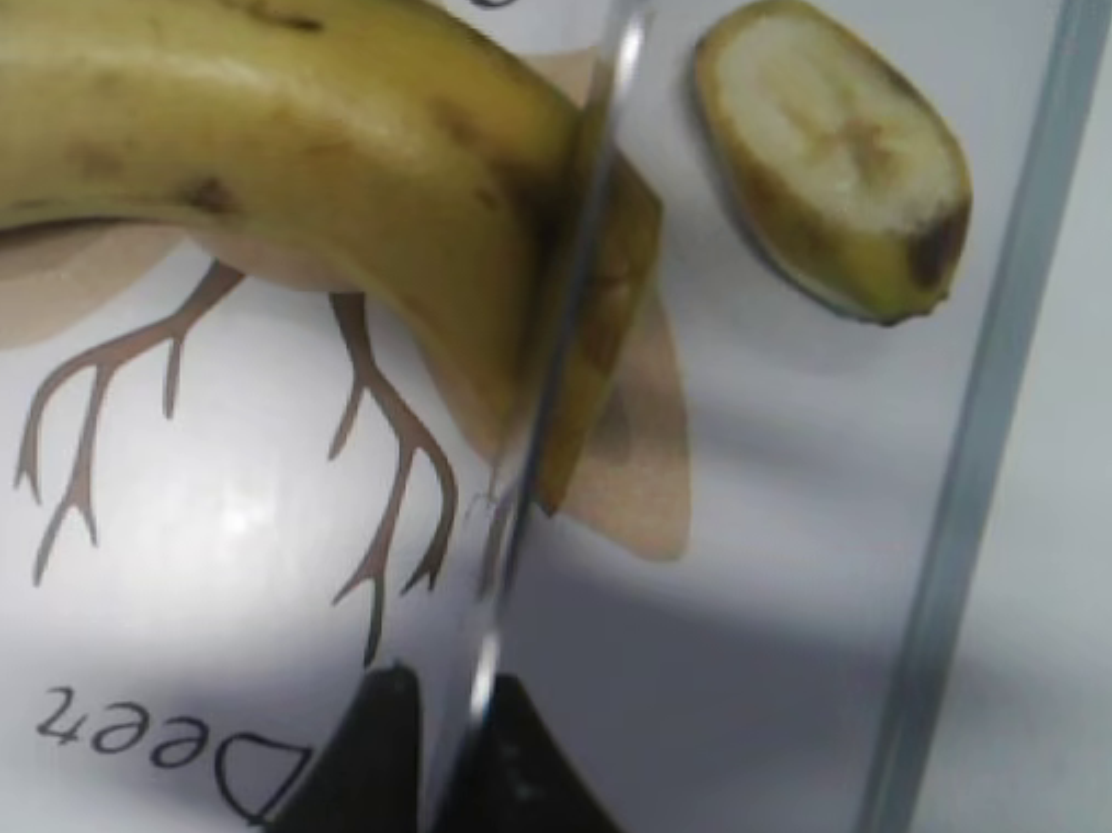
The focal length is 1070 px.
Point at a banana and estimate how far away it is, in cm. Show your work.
Location: (847, 178)
Opposite edges: (705, 36), (951, 282)
Size in the image = sqrt((951 - 705)^2 + (282 - 36)^2) = 348 px
Physical size: about 4.9 cm
Depth = focal length * physical size / size in the image = 1070 * 4.9 / 348 = 15.1 cm
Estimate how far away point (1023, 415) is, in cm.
17.2
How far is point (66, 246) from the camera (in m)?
0.168
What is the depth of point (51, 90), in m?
0.132
